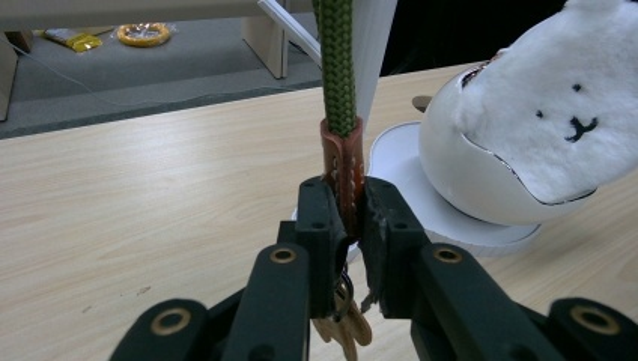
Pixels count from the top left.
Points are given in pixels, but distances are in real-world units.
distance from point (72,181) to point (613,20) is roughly 40.4 centimeters
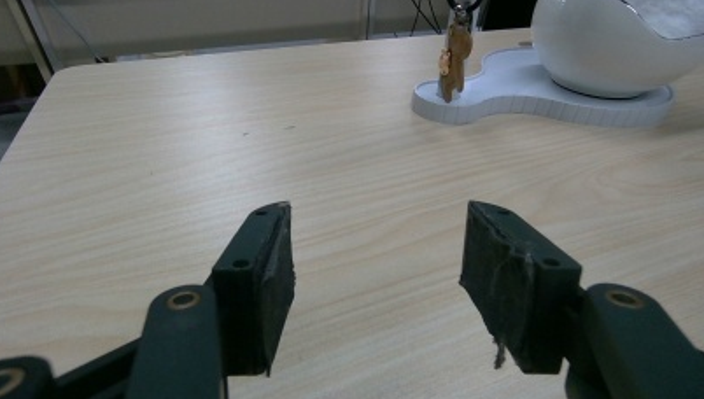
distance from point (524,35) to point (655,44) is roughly 30.0 centimeters
